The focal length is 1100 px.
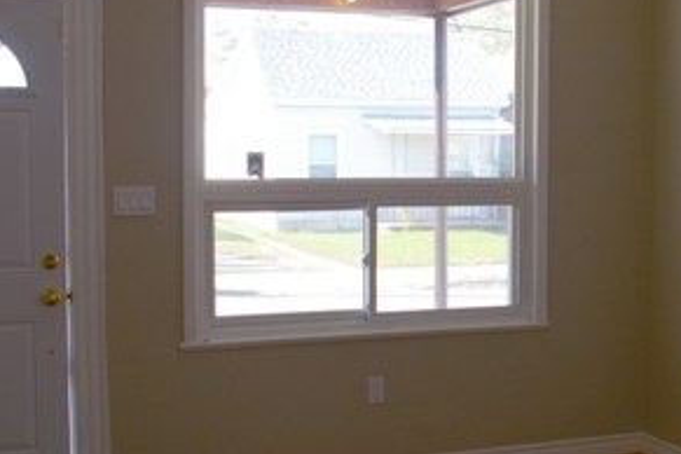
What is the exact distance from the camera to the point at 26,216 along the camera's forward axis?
4379mm

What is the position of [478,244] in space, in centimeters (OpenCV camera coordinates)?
(64, 8, 504)

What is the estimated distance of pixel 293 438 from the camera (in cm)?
474

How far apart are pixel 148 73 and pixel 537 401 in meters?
2.25

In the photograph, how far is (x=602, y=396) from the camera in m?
5.13

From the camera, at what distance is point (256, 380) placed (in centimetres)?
468

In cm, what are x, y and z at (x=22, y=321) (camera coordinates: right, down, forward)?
(-120, 36, 440)

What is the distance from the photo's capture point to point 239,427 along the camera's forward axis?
467cm

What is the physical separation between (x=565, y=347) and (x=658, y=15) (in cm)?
163

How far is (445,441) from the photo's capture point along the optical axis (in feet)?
16.2

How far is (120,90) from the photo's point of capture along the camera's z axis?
4.46 m

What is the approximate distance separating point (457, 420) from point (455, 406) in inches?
2.6

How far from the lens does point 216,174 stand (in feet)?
15.3

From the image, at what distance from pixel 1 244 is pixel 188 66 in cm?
98

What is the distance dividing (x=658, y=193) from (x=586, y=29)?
85 centimetres

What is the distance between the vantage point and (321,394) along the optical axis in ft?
15.6

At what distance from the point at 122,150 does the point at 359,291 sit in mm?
1170

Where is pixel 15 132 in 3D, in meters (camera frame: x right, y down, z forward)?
(-1.21, -0.36, 4.35)
